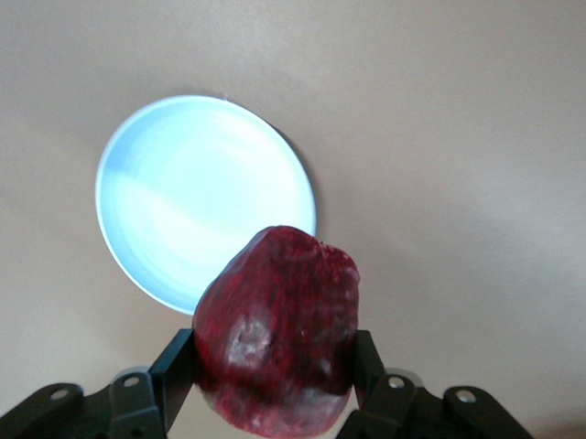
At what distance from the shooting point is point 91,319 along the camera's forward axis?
38.9 centimetres

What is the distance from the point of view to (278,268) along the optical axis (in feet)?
0.422

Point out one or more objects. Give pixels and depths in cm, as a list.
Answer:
- blue plate [197,210]: 33.0 cm
- apple [279,343]: 11.8 cm

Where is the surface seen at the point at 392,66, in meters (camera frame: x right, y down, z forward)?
(0.077, -0.125, 0.281)

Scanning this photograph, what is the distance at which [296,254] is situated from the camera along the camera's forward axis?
0.133 meters

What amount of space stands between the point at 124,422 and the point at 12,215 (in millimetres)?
382

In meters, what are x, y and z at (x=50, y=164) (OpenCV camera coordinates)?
(-0.239, -0.058, 0.344)

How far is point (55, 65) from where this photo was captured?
0.316 m

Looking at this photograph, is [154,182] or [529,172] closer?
[529,172]

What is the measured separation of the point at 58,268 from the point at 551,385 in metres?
0.512

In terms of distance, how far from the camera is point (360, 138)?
299 millimetres

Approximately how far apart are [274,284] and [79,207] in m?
0.312

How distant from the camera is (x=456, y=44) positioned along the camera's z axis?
271 millimetres

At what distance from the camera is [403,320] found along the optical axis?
1.112 feet

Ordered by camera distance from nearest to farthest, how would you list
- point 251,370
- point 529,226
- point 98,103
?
1. point 251,370
2. point 529,226
3. point 98,103

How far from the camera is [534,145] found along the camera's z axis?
28.2cm

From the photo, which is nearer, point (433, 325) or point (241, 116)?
point (241, 116)

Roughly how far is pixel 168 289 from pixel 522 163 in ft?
1.096
